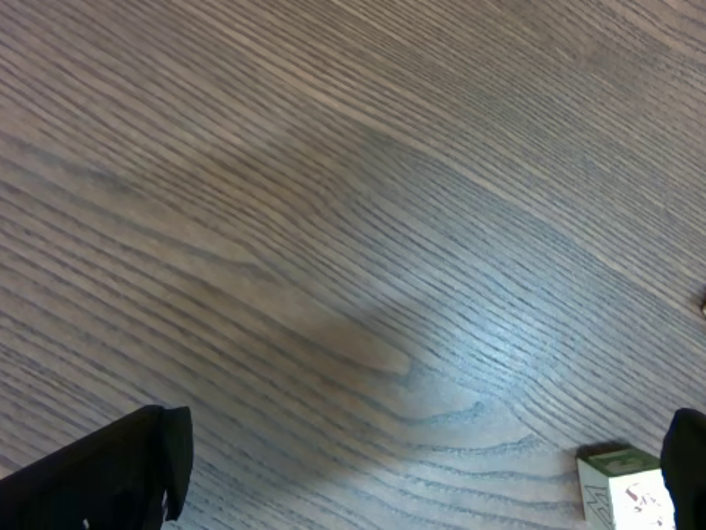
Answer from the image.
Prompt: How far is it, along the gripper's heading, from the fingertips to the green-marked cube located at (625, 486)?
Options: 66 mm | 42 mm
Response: 66 mm

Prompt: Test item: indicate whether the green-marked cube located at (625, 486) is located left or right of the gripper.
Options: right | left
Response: right

